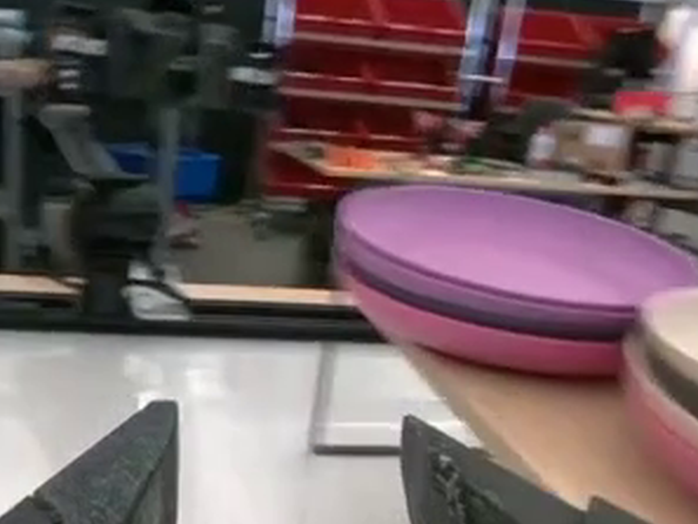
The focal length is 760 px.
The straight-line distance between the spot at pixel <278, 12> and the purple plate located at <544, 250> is 375.1cm.
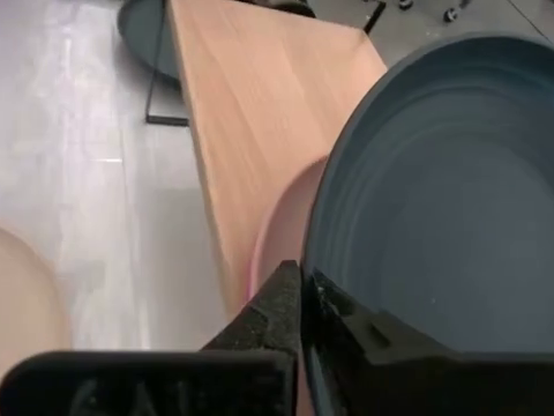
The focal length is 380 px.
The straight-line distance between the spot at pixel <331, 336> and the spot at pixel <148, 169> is 32.3cm.
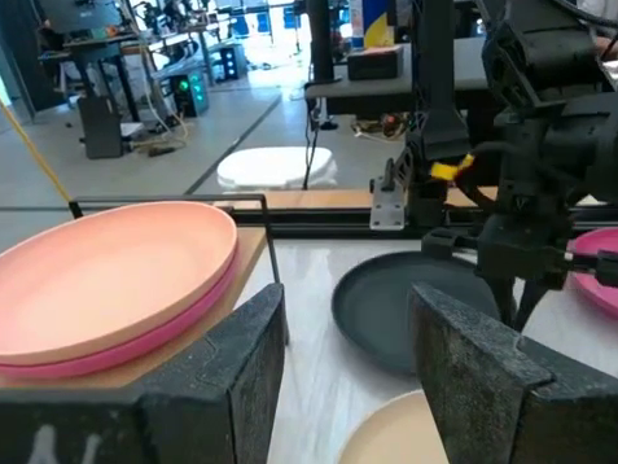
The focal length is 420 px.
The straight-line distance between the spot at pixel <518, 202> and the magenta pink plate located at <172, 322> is 28.1cm.
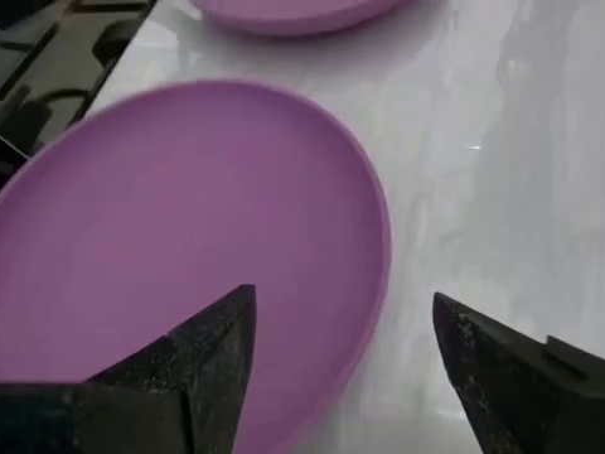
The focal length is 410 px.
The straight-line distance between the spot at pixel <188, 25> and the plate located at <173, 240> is 18.4cm.
